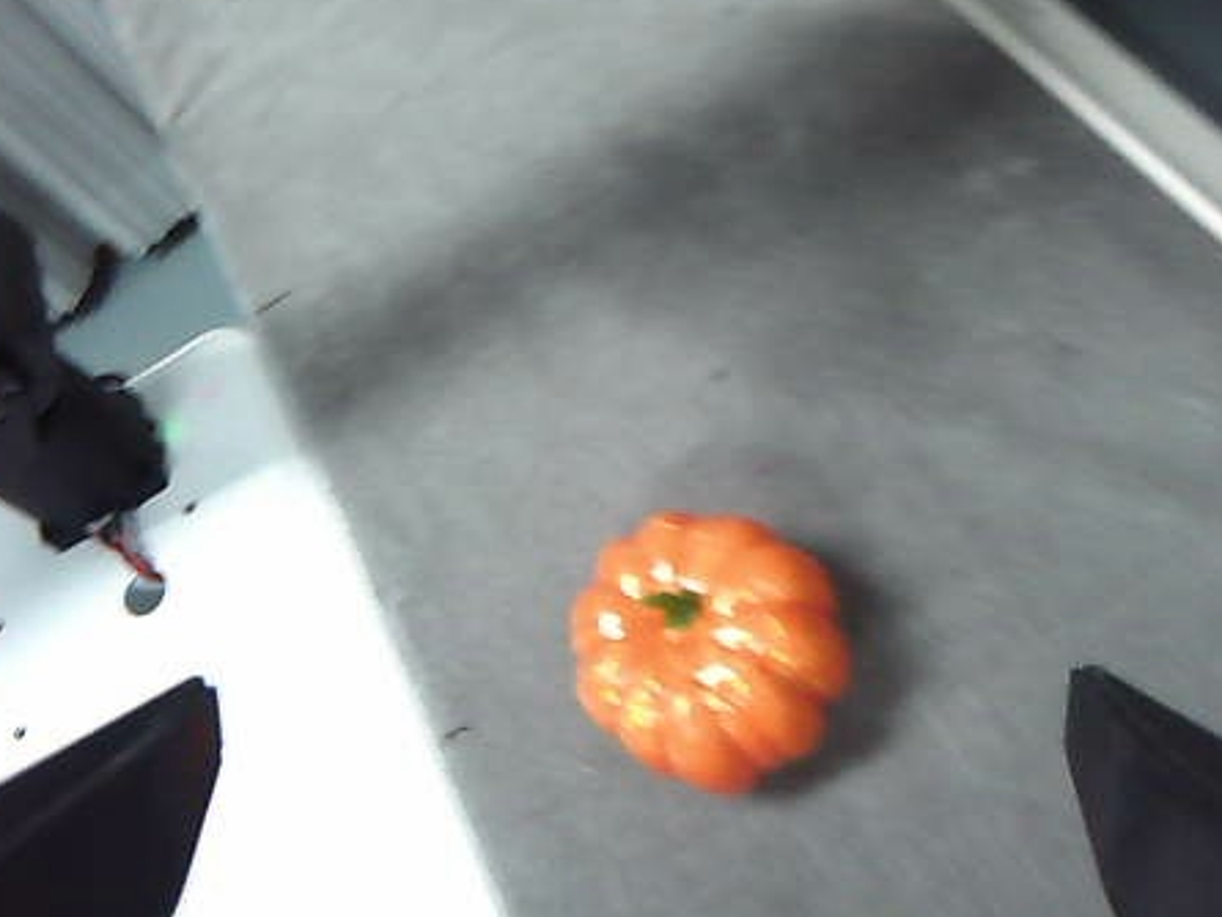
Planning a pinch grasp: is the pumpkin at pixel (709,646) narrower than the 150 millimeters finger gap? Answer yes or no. yes
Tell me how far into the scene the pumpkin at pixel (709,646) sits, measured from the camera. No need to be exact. Depth: 0.36 meters.
